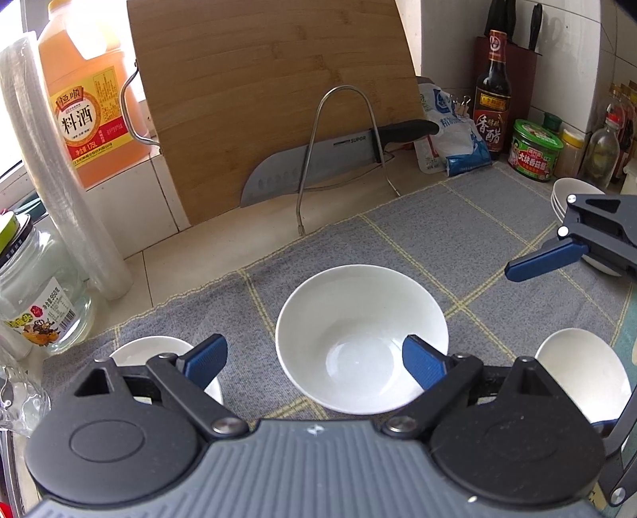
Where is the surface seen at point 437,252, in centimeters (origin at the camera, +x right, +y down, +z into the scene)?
(12.6, -1.5, 29.0)

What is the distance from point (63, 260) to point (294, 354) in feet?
0.806

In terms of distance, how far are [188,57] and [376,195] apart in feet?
0.893

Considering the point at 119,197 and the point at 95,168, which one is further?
the point at 119,197

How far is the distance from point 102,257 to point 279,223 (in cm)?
20.2

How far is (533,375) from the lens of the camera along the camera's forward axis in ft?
0.235

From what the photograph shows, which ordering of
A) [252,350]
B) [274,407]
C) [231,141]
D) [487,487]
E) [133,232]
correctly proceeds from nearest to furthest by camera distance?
[487,487] → [274,407] → [252,350] → [231,141] → [133,232]

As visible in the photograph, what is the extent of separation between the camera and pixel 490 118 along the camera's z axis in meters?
0.388

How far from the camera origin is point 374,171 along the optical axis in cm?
41.0

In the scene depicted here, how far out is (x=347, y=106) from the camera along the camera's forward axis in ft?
0.984

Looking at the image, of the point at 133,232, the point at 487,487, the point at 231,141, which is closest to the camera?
the point at 487,487

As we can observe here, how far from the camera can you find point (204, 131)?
0.236m

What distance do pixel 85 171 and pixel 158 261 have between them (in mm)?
139

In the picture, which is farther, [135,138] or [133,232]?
[133,232]

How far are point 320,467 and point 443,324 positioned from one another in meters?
0.147

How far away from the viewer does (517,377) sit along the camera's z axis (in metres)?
0.071

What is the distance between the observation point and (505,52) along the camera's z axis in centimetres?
31.2

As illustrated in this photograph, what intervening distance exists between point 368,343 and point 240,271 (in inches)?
5.68

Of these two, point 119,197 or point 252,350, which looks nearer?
point 252,350

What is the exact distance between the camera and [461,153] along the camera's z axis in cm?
38.3

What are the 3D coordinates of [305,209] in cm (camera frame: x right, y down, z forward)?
(-1.1, -6.9, 35.4)

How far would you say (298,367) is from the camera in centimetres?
18.0

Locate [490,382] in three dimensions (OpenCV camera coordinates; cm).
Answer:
(5.7, 3.8, 8.0)
